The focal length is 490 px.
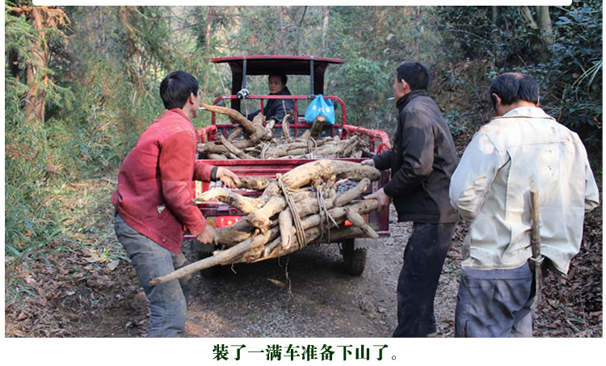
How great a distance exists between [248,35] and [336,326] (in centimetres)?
1235

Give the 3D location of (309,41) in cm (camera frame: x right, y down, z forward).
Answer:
(18, -429, 1489)

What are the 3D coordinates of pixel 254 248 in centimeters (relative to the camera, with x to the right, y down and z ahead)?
(-31, 42, 312)

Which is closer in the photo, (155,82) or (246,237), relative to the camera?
(246,237)

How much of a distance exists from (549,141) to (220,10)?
12.4 meters

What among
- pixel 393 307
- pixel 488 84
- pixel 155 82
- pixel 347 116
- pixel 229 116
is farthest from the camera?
pixel 347 116

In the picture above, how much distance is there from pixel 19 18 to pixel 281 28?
9430 mm

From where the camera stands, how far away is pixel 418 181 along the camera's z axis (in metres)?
3.04

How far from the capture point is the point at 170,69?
9.21m

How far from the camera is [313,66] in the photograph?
6781mm

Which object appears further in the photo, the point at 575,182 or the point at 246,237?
the point at 246,237

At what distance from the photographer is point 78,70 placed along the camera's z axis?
7.63m

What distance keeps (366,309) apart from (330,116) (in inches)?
113

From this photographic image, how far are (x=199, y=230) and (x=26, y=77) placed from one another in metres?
5.10

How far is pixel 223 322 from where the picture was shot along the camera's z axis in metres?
3.95

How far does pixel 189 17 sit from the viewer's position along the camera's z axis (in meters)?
13.7

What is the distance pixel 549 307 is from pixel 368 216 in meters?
1.69

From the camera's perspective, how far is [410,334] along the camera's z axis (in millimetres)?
3213

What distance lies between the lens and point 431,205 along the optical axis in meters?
3.12

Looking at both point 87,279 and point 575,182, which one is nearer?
point 575,182

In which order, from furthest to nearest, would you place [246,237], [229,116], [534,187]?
[229,116], [246,237], [534,187]

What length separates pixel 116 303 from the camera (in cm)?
421

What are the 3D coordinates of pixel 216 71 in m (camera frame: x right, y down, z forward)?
(-2.07, -2.66, 11.68)
